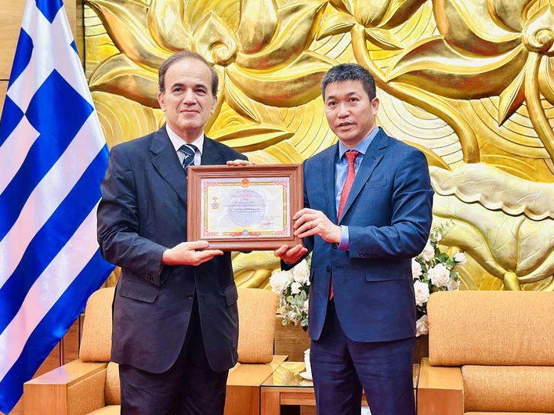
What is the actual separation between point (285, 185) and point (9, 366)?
2129 millimetres

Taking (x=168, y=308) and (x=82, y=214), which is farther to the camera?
(x=82, y=214)

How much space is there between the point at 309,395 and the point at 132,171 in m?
1.35

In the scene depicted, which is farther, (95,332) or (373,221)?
(95,332)

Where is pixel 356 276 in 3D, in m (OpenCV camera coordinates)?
(0.26, 0.23, 2.30)

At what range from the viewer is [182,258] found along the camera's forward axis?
202 centimetres

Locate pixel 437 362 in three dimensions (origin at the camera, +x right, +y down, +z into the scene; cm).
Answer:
(74, 72, 325)

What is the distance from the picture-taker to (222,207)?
219cm

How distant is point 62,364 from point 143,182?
2116 millimetres

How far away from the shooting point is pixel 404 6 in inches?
147

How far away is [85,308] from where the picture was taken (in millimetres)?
3727

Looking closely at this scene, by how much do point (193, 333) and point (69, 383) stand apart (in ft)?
3.72

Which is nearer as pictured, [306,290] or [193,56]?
[193,56]

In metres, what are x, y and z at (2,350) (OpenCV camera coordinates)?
(-1.41, 0.74, 3.56)

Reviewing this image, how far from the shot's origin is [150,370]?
207cm

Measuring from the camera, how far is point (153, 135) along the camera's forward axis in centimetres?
224

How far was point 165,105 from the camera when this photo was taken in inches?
88.1

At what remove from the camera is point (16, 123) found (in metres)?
3.66

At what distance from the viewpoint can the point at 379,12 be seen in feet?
12.4

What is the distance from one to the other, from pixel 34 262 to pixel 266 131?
1.44 metres

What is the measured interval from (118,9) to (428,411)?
9.14 feet
